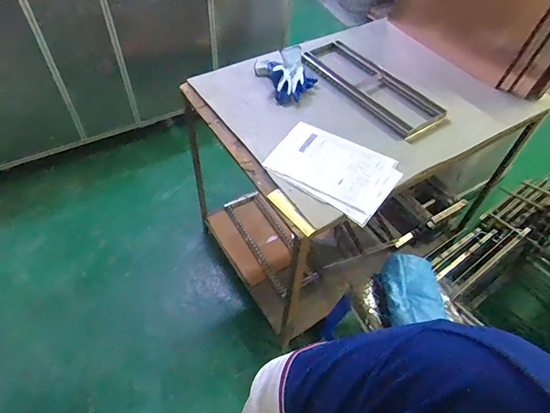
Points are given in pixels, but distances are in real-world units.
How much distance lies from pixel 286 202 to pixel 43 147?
159.1 centimetres

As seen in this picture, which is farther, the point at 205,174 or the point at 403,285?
the point at 205,174

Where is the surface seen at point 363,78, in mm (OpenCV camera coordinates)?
(285, -415, 1260)

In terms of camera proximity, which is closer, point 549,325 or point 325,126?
point 325,126

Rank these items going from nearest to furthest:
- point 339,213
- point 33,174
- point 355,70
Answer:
point 339,213, point 355,70, point 33,174

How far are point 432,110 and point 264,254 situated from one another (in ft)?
2.888

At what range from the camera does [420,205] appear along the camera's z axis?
5.856 ft

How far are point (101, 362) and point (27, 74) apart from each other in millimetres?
1303

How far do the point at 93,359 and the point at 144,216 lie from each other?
654 mm

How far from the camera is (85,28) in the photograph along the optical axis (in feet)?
5.317

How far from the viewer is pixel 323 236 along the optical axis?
1662 mm

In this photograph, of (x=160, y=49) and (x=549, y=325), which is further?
(x=160, y=49)

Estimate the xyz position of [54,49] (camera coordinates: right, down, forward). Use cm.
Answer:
(-96.9, -69.0, 165.0)

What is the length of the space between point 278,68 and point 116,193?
1.056 m

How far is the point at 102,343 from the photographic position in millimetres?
1490

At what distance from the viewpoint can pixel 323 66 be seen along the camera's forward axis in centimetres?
129.1

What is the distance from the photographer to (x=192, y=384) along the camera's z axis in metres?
1.462

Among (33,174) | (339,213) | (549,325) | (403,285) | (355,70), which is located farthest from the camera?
(33,174)

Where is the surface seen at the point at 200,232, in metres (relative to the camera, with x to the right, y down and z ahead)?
(-0.351, 0.121, 1.791)

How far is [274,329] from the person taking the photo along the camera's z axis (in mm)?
1466

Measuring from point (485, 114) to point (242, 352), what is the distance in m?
1.210

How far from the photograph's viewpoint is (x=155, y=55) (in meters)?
2.046

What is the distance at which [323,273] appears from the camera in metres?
1.565
